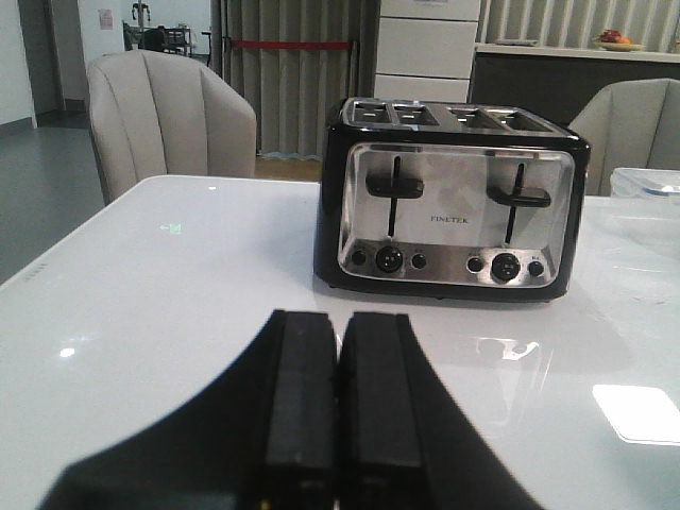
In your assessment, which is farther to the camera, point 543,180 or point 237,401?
point 543,180

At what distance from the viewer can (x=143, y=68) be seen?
1.459 meters

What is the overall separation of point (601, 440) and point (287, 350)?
0.354 metres

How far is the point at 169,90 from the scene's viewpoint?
1.506m

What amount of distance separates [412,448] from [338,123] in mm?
444

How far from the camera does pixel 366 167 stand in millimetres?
488

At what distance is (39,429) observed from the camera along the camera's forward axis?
34.9 cm

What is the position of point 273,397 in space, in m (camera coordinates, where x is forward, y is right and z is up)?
(0.083, -0.011, -0.026)

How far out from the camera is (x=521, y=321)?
51.4 centimetres

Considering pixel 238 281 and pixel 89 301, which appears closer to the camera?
pixel 89 301

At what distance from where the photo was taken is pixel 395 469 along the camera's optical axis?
70 mm

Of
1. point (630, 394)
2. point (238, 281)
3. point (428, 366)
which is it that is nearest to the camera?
point (428, 366)

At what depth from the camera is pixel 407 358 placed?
98mm

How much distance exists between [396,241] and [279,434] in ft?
1.468

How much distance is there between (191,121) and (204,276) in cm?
110.1

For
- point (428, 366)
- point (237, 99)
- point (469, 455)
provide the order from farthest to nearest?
point (237, 99) > point (428, 366) > point (469, 455)

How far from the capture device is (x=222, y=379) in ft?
0.286

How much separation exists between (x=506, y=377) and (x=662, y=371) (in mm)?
140

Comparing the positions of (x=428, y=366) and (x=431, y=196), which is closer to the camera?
(x=428, y=366)

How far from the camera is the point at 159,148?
4.992ft

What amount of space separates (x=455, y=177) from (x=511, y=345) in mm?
162

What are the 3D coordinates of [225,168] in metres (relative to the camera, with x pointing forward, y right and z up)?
(1.638, -0.362, 0.198)

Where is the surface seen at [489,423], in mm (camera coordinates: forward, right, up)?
(376, 106, -137)
